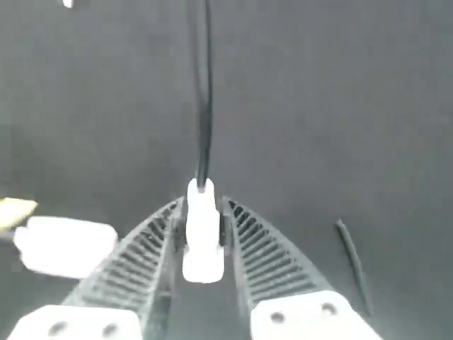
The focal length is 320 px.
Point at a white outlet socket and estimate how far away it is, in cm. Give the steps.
Location: (64, 245)
Edges: (60, 276), (68, 218)
Span in the image = sqrt((68 - 60)^2 + (276 - 218)^2) = 59 px
Actual span: about 3.5 cm
Distance = focal length * actual span / span in the image = 320 * 3.5 / 59 = 19.0 cm
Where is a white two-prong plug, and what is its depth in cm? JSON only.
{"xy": [204, 241], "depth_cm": 12.4}
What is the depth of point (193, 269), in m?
0.13
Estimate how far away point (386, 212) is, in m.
0.22
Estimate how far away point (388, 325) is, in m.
0.22
